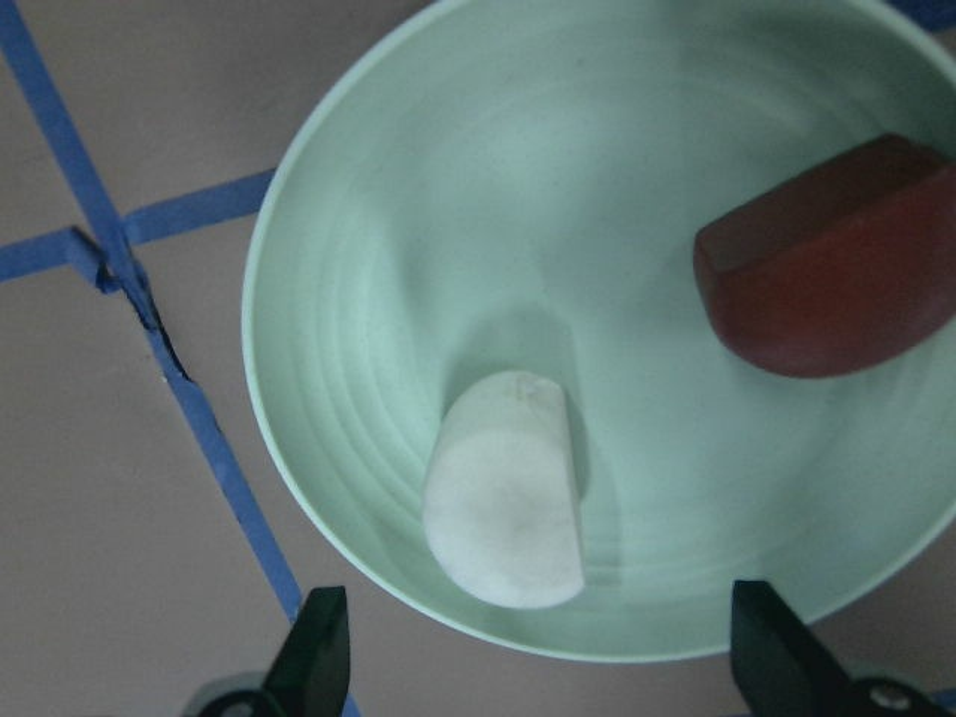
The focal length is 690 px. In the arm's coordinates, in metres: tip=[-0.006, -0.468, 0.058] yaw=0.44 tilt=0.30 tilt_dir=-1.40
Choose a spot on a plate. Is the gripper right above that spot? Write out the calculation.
Plate: pixel (450, 179)
Going straight down, the gripper lands at: (536, 543)
Gap right in the picture ≈ -0.023 m
Gap up in the picture ≈ 0.089 m
Picture right, in the arm's axes = (cos(yaw), sin(yaw)) = (cos(0.44), sin(0.44)) = (0.905, 0.426)
Picture up, in the arm's axes = (-sin(yaw), cos(yaw)) = (-0.426, 0.905)
Move = gap right · picture right + gap up · picture up = -0.023 · (0.905, 0.426) + 0.089 · (-0.426, 0.905) = (-0.059, 0.071) m
Goal = tip + move = (-0.006, -0.468) + (-0.059, 0.071) = (-0.065, -0.397) m
Length of the move = √((-0.059)² + 0.071²) = 0.092 m
Lined up (within 0.02 m)? 0.092 ≥ 0.02, so no
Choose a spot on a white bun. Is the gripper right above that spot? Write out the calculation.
White bun: pixel (505, 490)
Going straight down, the gripper lands at: (536, 543)
Gap right in the picture ≈ -0.008 m
Gap up in the picture ≈ 0.015 m
Picture right, in the arm's axes = (cos(yaw), sin(yaw)) = (cos(0.44), sin(0.44)) = (0.905, 0.426)
Picture up, in the arm's axes = (-sin(yaw), cos(yaw)) = (-0.426, 0.905)
Move = gap right · picture right + gap up · picture up = -0.008 · (0.905, 0.426) + 0.015 · (-0.426, 0.905) = (-0.014, 0.010) m
Goal = tip + move = (-0.006, -0.468) + (-0.014, 0.010) = (-0.020, -0.458) m
Length of the move = √((-0.014)² + 0.010²) = 0.017 m
Lined up (within 0.02 m)? 0.017 < 0.02, so yes
